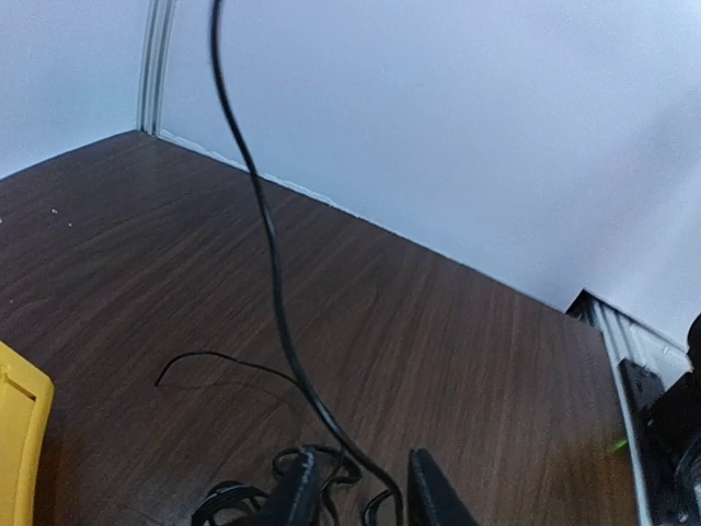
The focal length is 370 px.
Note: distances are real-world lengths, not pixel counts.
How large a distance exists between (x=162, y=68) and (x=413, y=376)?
56.0 cm

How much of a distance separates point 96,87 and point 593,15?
62.9 centimetres

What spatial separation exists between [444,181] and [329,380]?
292 millimetres

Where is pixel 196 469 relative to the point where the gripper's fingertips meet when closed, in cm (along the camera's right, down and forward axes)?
(-8.3, 4.5, 6.2)

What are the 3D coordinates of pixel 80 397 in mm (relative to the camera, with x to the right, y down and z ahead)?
(-157, 69, 158)

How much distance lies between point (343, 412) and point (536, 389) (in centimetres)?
16.7

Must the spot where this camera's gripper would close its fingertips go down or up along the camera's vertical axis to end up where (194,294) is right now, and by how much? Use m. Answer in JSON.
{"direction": "up", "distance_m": 0.039}

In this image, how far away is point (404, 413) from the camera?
0.223m

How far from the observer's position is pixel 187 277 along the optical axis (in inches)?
10.28

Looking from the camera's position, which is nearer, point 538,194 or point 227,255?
point 227,255

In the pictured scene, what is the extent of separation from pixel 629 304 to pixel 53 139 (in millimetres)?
815

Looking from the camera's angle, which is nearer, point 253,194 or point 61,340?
point 61,340

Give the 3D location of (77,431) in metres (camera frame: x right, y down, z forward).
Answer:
(-0.150, 0.083, 0.143)

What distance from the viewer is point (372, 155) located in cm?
43.8

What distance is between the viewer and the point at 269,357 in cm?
22.8

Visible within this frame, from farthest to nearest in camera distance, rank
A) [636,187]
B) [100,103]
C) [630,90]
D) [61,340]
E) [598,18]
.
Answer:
[100,103] > [636,187] > [630,90] > [598,18] > [61,340]

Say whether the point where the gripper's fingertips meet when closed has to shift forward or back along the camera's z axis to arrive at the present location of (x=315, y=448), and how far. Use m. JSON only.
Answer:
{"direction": "forward", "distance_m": 0.092}

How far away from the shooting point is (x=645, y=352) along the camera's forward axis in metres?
0.366

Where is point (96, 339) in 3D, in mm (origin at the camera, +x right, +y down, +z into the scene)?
(-168, 41, 191)

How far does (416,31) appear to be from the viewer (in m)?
0.347

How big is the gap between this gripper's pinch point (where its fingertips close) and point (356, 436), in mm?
114

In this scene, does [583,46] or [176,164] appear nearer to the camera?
[583,46]

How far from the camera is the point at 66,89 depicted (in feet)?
1.100

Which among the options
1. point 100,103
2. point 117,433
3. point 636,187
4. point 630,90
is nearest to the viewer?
point 117,433

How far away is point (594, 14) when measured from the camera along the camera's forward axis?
0.889 ft

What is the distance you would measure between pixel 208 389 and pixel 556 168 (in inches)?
16.01

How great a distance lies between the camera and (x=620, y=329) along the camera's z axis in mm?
395
